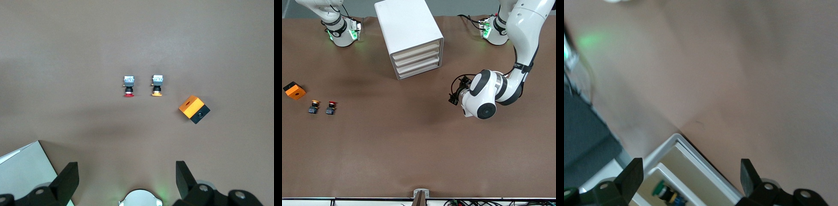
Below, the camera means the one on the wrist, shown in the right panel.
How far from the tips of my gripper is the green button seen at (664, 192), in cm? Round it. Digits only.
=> 26
